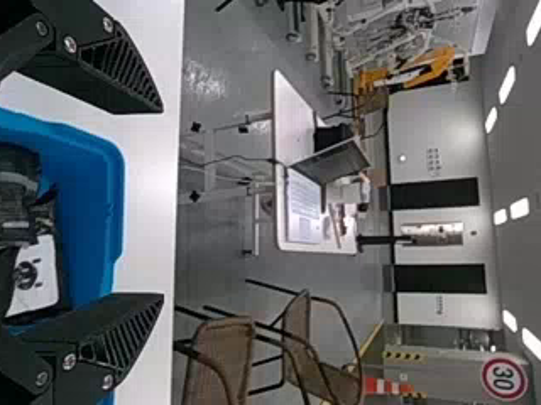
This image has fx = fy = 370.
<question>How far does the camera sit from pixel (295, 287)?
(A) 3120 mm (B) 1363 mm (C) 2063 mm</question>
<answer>A</answer>
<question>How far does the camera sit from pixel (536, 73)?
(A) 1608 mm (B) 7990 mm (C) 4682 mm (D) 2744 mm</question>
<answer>C</answer>
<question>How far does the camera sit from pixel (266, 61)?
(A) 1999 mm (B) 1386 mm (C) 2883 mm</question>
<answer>C</answer>
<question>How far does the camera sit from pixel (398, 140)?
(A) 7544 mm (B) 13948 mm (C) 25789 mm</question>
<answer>A</answer>
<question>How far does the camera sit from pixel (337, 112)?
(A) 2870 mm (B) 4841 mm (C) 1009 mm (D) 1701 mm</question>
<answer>B</answer>
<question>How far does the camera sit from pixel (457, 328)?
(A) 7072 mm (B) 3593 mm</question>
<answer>A</answer>
